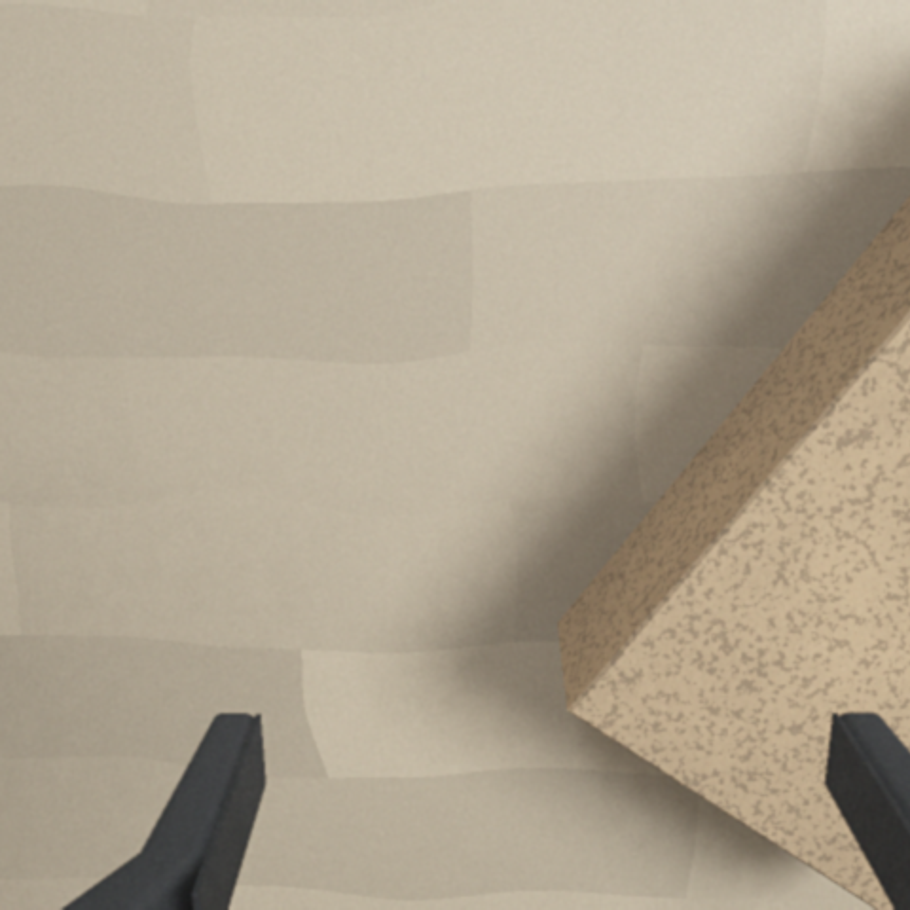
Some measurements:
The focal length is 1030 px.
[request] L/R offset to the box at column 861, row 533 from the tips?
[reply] That's 7 centimetres to the right.
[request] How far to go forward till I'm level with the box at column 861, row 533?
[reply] Estimated 8 centimetres.
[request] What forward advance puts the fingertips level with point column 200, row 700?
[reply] Close to 13 centimetres.
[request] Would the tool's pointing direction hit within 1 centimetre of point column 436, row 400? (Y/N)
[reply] N.
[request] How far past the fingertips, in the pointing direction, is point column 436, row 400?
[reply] Estimated 12 centimetres.
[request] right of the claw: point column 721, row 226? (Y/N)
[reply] Y.
